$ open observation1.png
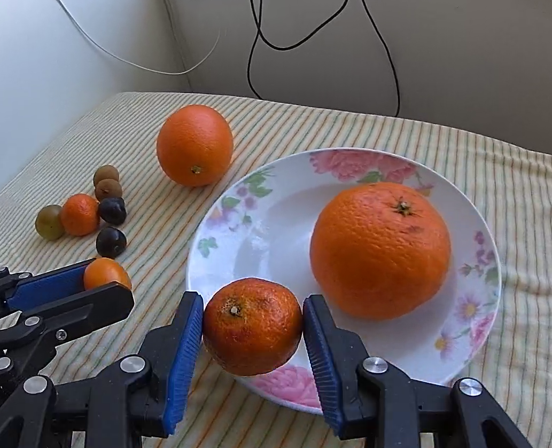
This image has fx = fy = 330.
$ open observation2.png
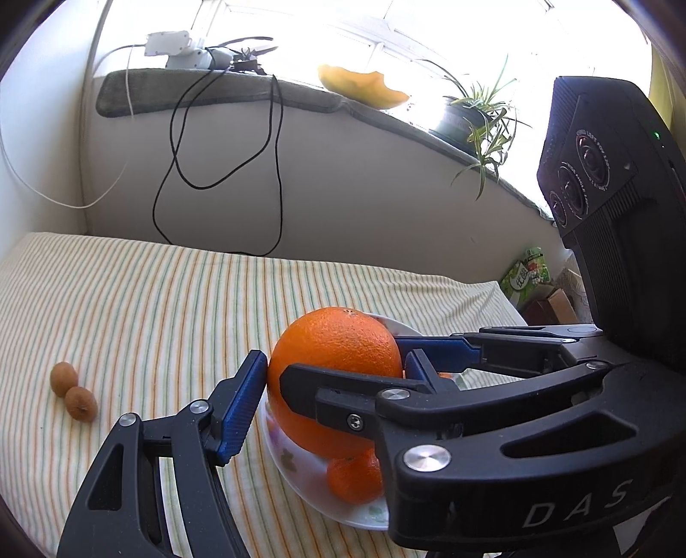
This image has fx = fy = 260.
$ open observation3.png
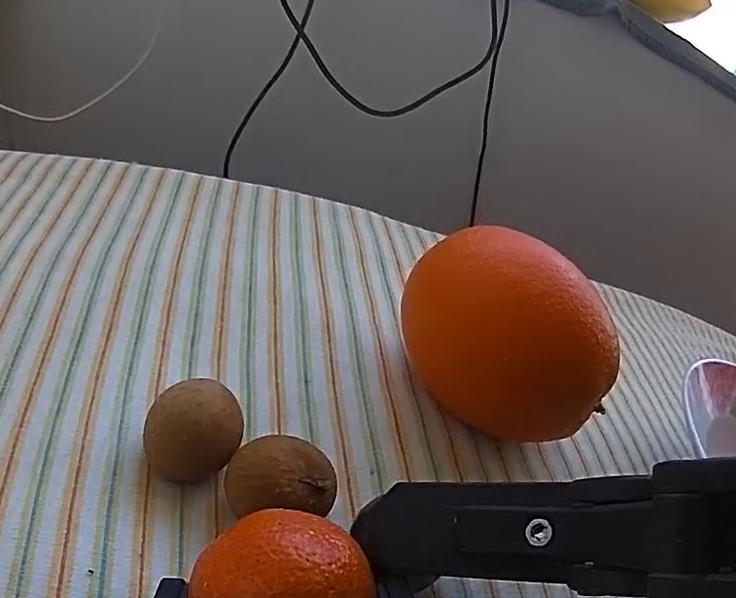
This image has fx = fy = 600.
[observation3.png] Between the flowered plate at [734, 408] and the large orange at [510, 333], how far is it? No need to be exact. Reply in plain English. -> It's about 16 centimetres.
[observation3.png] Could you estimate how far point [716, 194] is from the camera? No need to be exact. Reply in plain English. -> Roughly 54 centimetres.
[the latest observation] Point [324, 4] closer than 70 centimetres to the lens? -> Yes.
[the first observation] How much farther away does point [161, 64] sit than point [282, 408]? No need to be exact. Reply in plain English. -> Just about 41 centimetres.
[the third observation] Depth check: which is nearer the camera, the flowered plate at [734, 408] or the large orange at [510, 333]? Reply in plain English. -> The large orange.
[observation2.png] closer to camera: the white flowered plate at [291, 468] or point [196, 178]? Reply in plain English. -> The white flowered plate at [291, 468] is closest.
